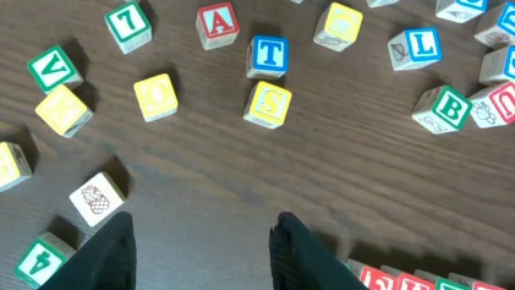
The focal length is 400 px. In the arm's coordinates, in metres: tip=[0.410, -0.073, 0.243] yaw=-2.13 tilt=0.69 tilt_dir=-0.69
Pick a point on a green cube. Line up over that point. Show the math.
Green cube: at (51, 67)
Spot straight below the gripper: (166, 201)
Gap right in the image ~ -0.096 m
Gap up in the image ~ 0.104 m
Image right, in the arm's axes = (cos(yaw), sin(yaw)) = (cos(-2.13), sin(-2.13)) = (-0.531, -0.848)
Image up, in the arm's axes = (-sin(yaw), cos(yaw)) = (0.848, -0.531)
Move = gap right * image right + gap up * image up = -0.096 * (-0.531, -0.848) + 0.104 * (0.848, -0.531) = (0.139, 0.026) m
New position = tip + move = (0.410, -0.073) + (0.139, 0.026) = (0.549, -0.047) m
Length of the move = sqrt(0.139**2 + 0.026**2) = 0.141 m
Lined up before the move (within 0.02 m)? 0.141 >= 0.02, so no
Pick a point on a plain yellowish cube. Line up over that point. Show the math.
Plain yellowish cube: at (65, 113)
Spot straight below the gripper: (166, 201)
Gap right in the image ~ -0.082 m
Gap up in the image ~ 0.068 m
Image right, in the arm's axes = (cos(yaw), sin(yaw)) = (cos(-2.13), sin(-2.13)) = (-0.531, -0.848)
Image up, in the arm's axes = (-sin(yaw), cos(yaw)) = (0.848, -0.531)
Move = gap right * image right + gap up * image up = -0.082 * (-0.531, -0.848) + 0.068 * (0.848, -0.531) = (0.101, 0.033) m
New position = tip + move = (0.410, -0.073) + (0.101, 0.033) = (0.511, -0.040) m
Length of the move = sqrt(0.101**2 + 0.033**2) = 0.106 m
Lined up before the move (within 0.02 m)? 0.106 >= 0.02, so no
